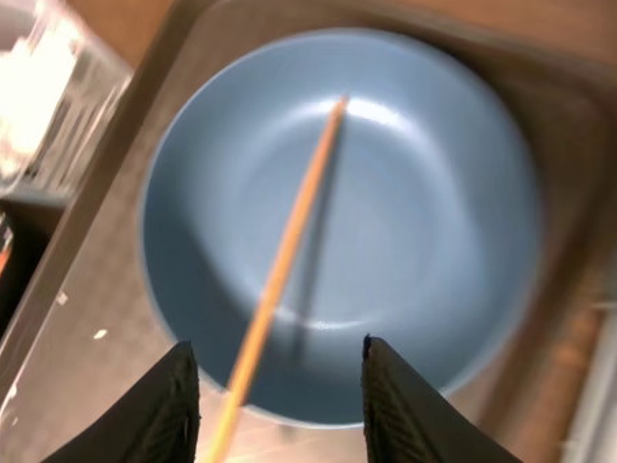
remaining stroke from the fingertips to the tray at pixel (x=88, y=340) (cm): 16.9
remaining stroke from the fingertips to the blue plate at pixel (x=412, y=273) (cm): 14.3
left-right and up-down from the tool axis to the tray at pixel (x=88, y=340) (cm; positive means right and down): [-12.7, 13.4]
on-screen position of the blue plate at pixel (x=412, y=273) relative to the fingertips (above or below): above
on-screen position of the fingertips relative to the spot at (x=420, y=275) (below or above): below
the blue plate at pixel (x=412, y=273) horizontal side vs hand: right
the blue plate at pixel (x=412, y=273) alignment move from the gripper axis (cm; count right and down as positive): [8.0, 6.3]
